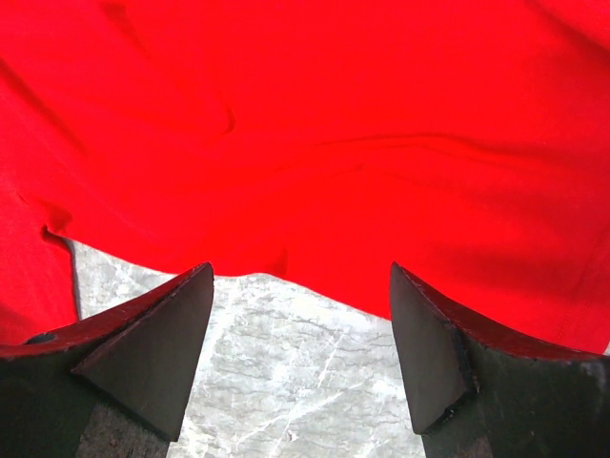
Query: I'd like to know which is nearer the camera: the surface at x=166, y=244 or the surface at x=538, y=334.
Result: the surface at x=538, y=334
Query: Find the distance between the surface at x=502, y=230 and the camera. Give it in centimeters.
Result: ~18.9 cm
Query: Range to the surface at x=392, y=142? Give it in centimeters.
Result: ~19.5 cm
Query: How far does the camera sit from the surface at x=232, y=155? Give it in centimeters.
Result: ~22.3 cm
Query: Where along the depth axis is the surface at x=321, y=184, counting from the camera? Give it in centimeters.
Result: ~21.0 cm
Query: does the camera sit more than 8 cm from the surface at x=506, y=103
Yes or no?
Result: yes
